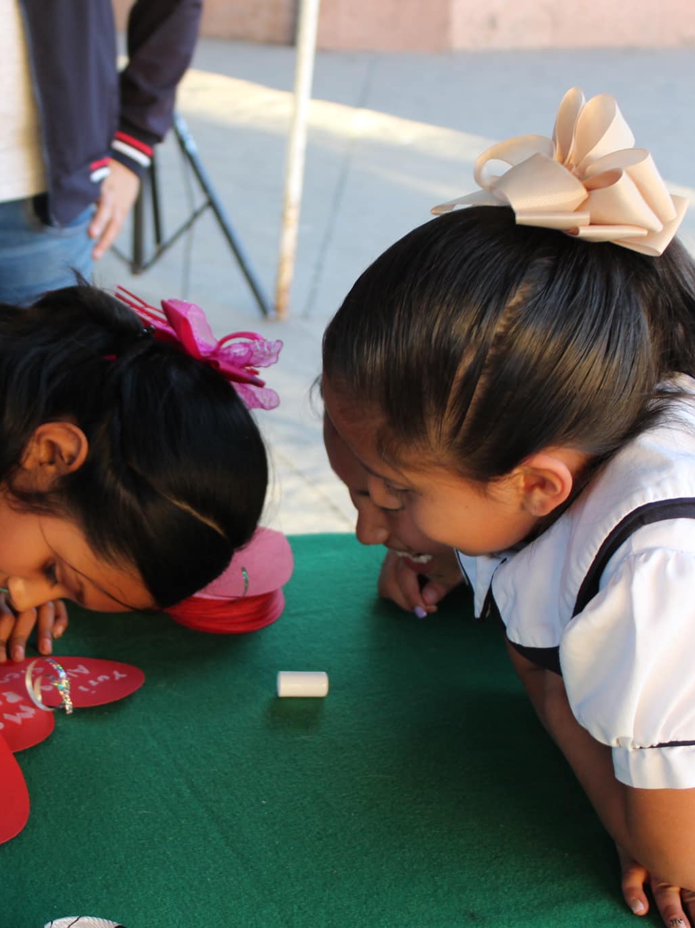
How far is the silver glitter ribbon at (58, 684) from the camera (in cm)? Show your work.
Opposite edges: (49, 657), (49, 710)
True size ≈ 5.6 cm
Size in pixels = 710 − 657 = 53 px
Focal length ≈ 1140 px
Distance from the camera = focal length × true size / size in pixels = 1140 × 5.6 / 53 = 120.5 cm
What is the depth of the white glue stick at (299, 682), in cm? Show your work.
Opposite edges: (276, 684), (329, 684)
True size ≈ 5.7 cm
Size in pixels = 329 − 276 = 53 px
Distance from the camera = focal length × true size / size in pixels = 1140 × 5.7 / 53 = 122.6 cm
